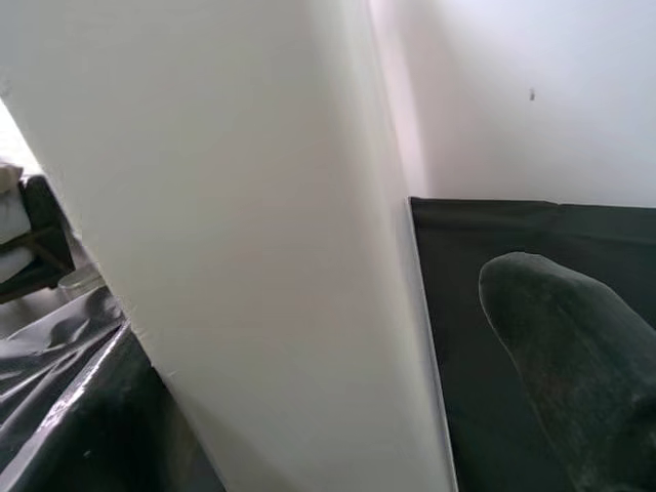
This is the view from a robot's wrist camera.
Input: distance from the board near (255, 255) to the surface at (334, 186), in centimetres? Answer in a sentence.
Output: The surface at (334, 186) lies at a distance from the board near (255, 255) of about 1.4cm.
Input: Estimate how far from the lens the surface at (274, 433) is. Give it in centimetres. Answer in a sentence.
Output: The camera sees the surface at (274, 433) at a depth of 6.6cm.
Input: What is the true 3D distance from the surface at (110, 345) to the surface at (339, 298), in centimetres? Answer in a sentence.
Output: The surface at (110, 345) and the surface at (339, 298) sit about 3.7cm from each other.
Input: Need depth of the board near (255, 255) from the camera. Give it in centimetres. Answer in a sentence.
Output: The depth of the board near (255, 255) is 5.6cm.
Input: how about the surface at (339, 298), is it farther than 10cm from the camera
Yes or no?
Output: no
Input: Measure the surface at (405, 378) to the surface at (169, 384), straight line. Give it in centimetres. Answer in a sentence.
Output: The distance of the surface at (405, 378) from the surface at (169, 384) is about 3.6cm.
